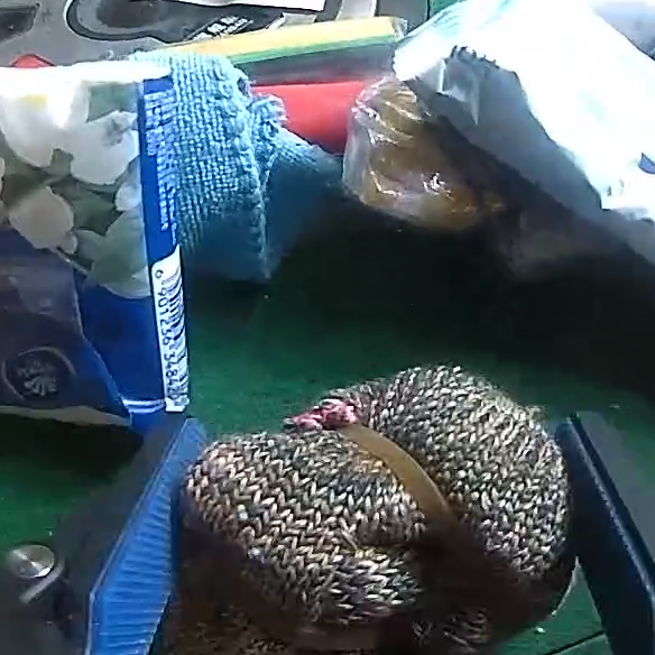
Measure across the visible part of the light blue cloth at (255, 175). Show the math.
Real size ≈ 4.9 cm
Edge pixels: (243, 75), (268, 277)
Apparent size = √((268 - 243)² + (277 - 75)²) = 204 px
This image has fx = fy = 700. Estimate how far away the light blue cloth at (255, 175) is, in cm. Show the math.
Depth = focal length · real size / apparent size = 700 · 4.9 / 204 = 16.8 cm
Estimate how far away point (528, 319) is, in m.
0.170
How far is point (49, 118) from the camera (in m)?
0.113
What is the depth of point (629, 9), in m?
0.202
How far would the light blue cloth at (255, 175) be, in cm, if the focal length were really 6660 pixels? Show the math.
Depth = focal length · real size / apparent size = 6660 · 4.9 / 204 = 160.0 cm
